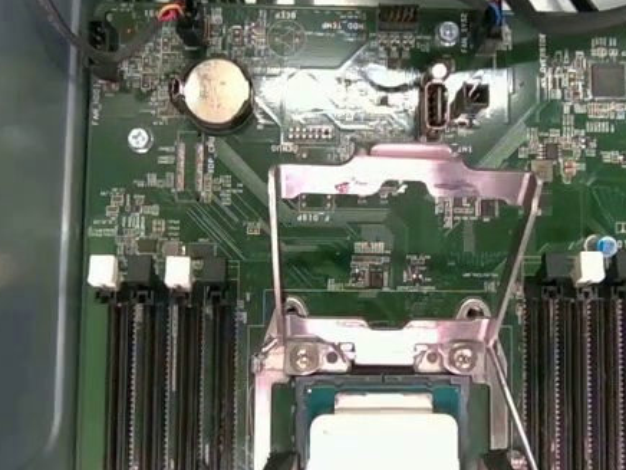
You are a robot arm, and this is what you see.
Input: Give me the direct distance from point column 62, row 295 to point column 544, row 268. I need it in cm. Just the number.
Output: 13.8
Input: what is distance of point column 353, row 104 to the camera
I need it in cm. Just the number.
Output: 17.7
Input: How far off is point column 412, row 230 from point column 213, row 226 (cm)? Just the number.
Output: 6.1
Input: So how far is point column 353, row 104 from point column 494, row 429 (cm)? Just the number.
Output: 10.8
